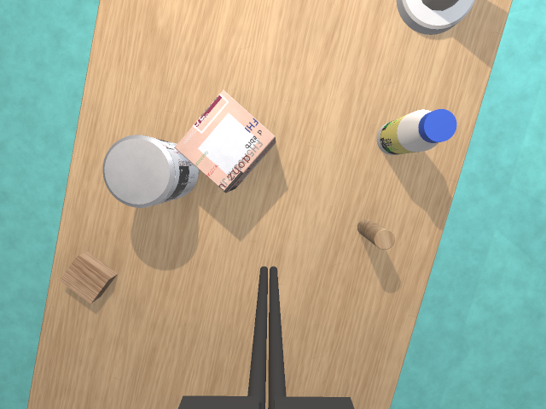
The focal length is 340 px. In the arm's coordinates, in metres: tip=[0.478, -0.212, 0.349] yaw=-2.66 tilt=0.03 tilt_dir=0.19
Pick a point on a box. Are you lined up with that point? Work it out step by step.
Box: at (226, 142)
Spot straight below the gripper: (275, 206)
Error right in the picture ≈ -0.053 m
Error up in the picture ≈ 0.076 m
Picture right, in the arm's axes = (cos(yaw), sin(yaw)) = (cos(-2.66), sin(-2.66)) = (-0.886, -0.463)
Picture up, in the arm's axes = (-sin(yaw), cos(yaw)) = (0.463, -0.886)
Move = error right · picture right + error up · picture up = -0.053 · (-0.886, -0.463) + 0.076 · (0.463, -0.886) = (0.082, -0.043) m
New position = tip + move = (0.478, -0.212) + (0.082, -0.043) = (0.560, -0.255) m
Length of the move = √(0.082² + (-0.043)²) = 0.093 m
Lined up (within 0.02 m)? 0.093 ≥ 0.02, so no
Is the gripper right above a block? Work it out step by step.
Block: at (88, 277)
Spot straight below the gripper: (275, 206)
Error right in the picture ≈ -0.241 m
Error up in the picture ≈ -0.095 m
Picture right, in the arm's axes = (cos(yaw), sin(yaw)) = (cos(-2.66), sin(-2.66)) = (-0.886, -0.463)
Picture up, in the arm's axes = (-sin(yaw), cos(yaw)) = (0.463, -0.886)
Move = error right · picture right + error up · picture up = -0.241 · (-0.886, -0.463) + (-0.095) · (0.463, -0.886) = (0.170, 0.196) m
New position = tip + move = (0.478, -0.212) + (0.170, 0.196) = (0.648, -0.016) m
Length of the move = √(0.170² + 0.196²) = 0.259 m
Lined up (within 0.02 m)? 0.259 ≥ 0.02, so no
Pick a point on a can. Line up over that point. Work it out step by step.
Can: at (147, 171)
Spot straight below the gripper: (275, 206)
Error right in the picture ≈ -0.128 m
Error up in the picture ≈ 0.044 m
Picture right, in the arm's axes = (cos(yaw), sin(yaw)) = (cos(-2.66), sin(-2.66)) = (-0.886, -0.463)
Picture up, in the arm's axes = (-sin(yaw), cos(yaw)) = (0.463, -0.886)
Move = error right · picture right + error up · picture up = -0.128 · (-0.886, -0.463) + 0.044 · (0.463, -0.886) = (0.134, 0.020) m
New position = tip + move = (0.478, -0.212) + (0.134, 0.020) = (0.612, -0.192) m
Length of the move = √(0.134² + 0.020²) = 0.135 m
Lined up before moving (within 0.02 m)? 0.135 ≥ 0.02, so no
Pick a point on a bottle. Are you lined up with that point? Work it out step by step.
Bottle: at (416, 131)
Spot straight below the gripper: (275, 206)
Error right in the picture ≈ 0.137 m
Error up in the picture ≈ 0.087 m
Picture right, in the arm's axes = (cos(yaw), sin(yaw)) = (cos(-2.66), sin(-2.66)) = (-0.886, -0.463)
Picture up, in the arm's axes = (-sin(yaw), cos(yaw)) = (0.463, -0.886)
Move = error right · picture right + error up · picture up = 0.137 · (-0.886, -0.463) + 0.087 · (0.463, -0.886) = (-0.081, -0.141) m
New position = tip + move = (0.478, -0.212) + (-0.081, -0.141) = (0.397, -0.353) m
Length of the move = √((-0.081)² + (-0.141)²) = 0.163 m
Lined up (within 0.02 m)? 0.163 ≥ 0.02, so no
